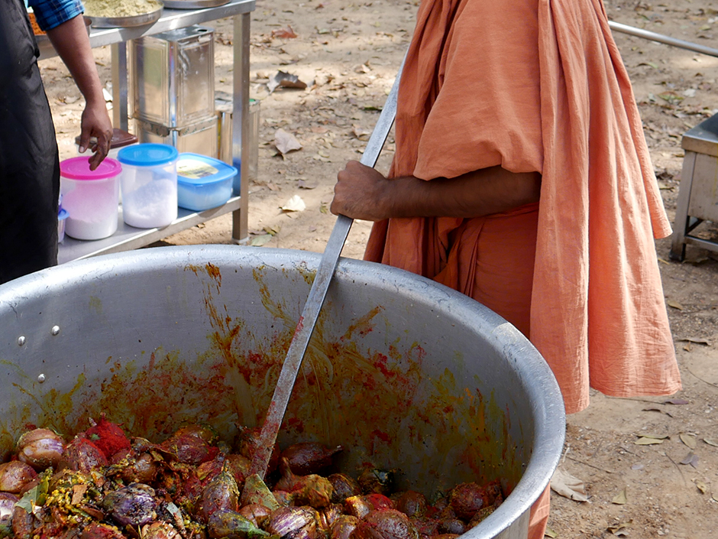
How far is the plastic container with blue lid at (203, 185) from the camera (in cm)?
443.4
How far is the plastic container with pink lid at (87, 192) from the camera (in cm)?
403.9
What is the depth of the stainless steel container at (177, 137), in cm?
466.4
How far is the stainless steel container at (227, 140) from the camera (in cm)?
473.8
